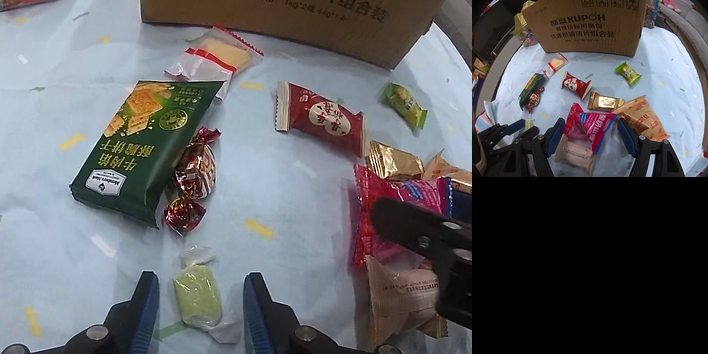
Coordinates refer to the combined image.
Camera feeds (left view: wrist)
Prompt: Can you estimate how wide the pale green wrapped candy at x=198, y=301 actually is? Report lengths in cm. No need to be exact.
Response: 2

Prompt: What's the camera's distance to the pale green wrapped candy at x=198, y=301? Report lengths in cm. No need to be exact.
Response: 12

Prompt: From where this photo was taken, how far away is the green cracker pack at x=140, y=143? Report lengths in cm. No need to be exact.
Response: 13

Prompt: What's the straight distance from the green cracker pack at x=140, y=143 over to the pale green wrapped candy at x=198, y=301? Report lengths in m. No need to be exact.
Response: 0.07

